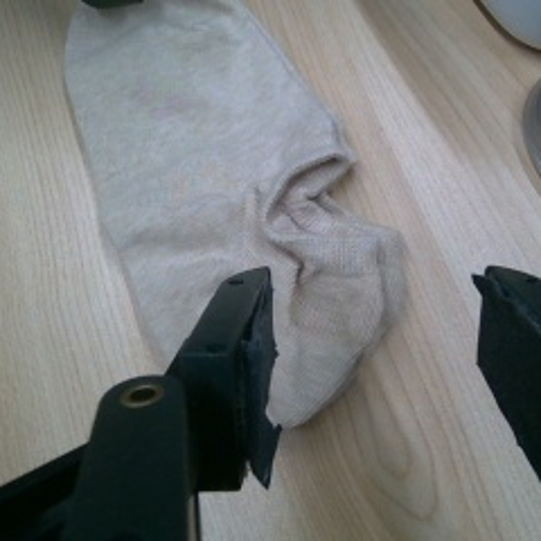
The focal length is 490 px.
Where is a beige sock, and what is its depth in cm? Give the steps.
Location: (222, 154)
Edge pixels: (113, 245), (347, 149)
Apparent size = √((347 − 113)² + (245 − 149)²) = 253 px
Actual size ≈ 8.8 cm
Distance = focal length × actual size ÷ apparent size = 490 × 8.8 ÷ 253 = 17.0 cm
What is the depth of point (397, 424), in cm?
15.0
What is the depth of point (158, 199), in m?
0.176
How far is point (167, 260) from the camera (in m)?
0.168
